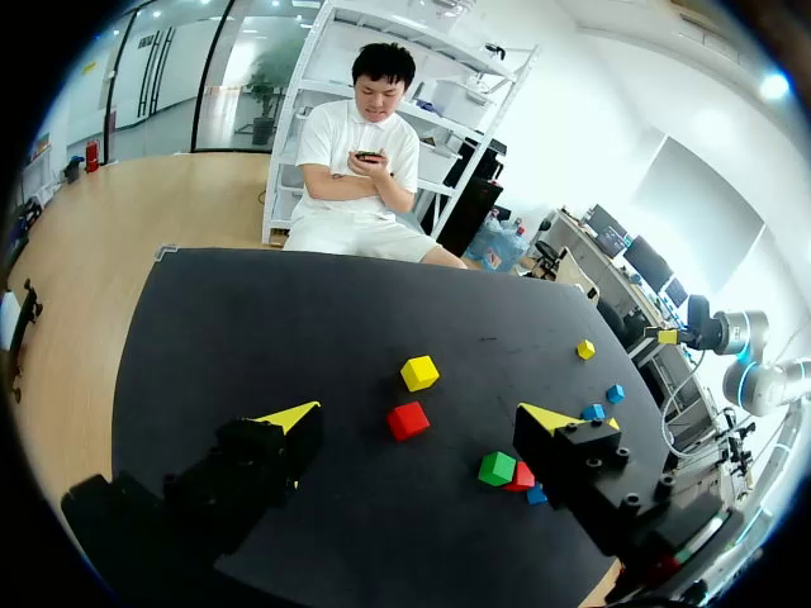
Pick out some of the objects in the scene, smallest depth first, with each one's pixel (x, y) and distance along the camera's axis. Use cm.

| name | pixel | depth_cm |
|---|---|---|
| red cube | [522, 480] | 24.7 |
| blue cube | [535, 495] | 24.9 |
| green cube | [497, 469] | 25.0 |
| red cube | [408, 421] | 25.5 |
| yellow cube | [420, 373] | 30.3 |
| blue cube | [593, 412] | 38.5 |
| blue cube | [615, 394] | 46.2 |
| yellow cube | [586, 350] | 52.9 |
| white metal shelf | [338, 89] | 95.3 |
| black office chair | [617, 326] | 147.4 |
| plastic water bottle | [491, 228] | 207.1 |
| plastic water bottle | [503, 252] | 210.3 |
| black office chair | [549, 256] | 227.3 |
| computer monitor | [598, 219] | 244.9 |

